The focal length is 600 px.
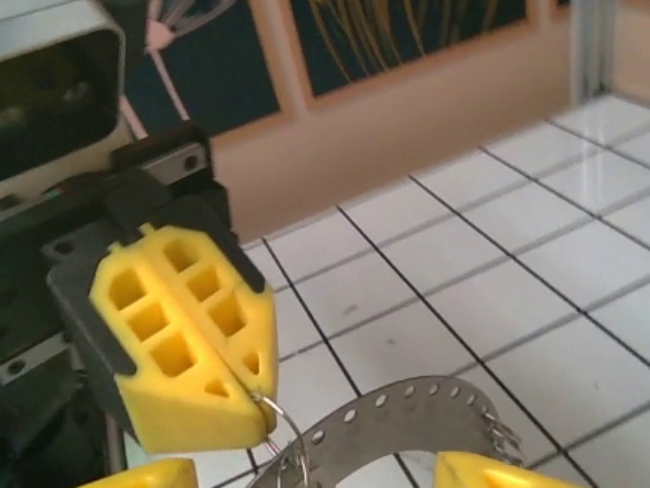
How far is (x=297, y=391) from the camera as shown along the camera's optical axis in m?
0.51

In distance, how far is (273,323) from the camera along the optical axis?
0.17 meters

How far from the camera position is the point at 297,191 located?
0.79 metres

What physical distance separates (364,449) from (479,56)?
72.4cm

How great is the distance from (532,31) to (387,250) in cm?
39.7

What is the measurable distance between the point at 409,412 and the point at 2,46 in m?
0.15

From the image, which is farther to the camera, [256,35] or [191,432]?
[256,35]

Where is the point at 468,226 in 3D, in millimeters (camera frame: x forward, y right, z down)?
(649, 154, -18)

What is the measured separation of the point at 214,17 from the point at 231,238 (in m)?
0.55

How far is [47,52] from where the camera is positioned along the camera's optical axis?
0.13 m

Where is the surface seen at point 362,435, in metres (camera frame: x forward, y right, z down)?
(0.173, 0.011, 0.056)

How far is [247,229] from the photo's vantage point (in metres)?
0.77

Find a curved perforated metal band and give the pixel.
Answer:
(426, 406)

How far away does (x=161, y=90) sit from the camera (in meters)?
0.67

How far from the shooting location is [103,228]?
17.3cm

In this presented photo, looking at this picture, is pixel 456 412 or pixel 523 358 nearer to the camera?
pixel 456 412

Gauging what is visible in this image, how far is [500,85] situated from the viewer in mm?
832

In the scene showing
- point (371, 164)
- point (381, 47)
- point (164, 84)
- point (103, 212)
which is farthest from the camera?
point (371, 164)
